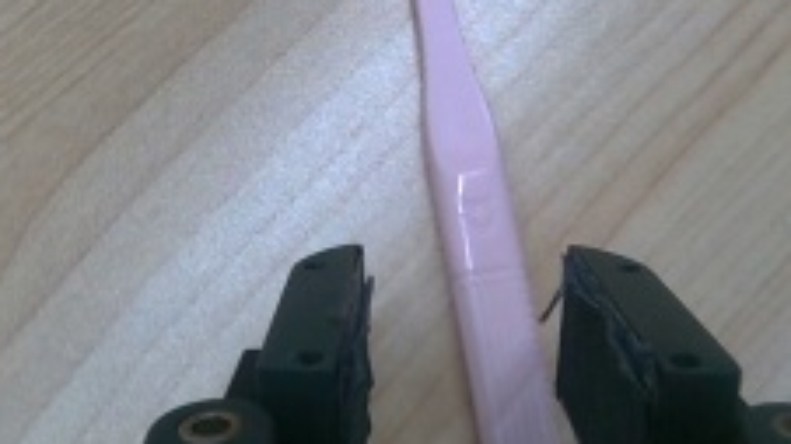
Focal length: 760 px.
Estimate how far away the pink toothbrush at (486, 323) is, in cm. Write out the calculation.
Real size ≈ 1.3 cm
Opposite edges: (459, 329), (535, 315)
Size in the image = √((535 − 459)² + (329 − 315)²) = 77 px
Depth = focal length × real size ÷ size in the image = 760 × 1.3 ÷ 77 = 12.8 cm
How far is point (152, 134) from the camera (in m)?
0.131
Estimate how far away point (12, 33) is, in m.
0.131
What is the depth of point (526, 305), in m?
0.133
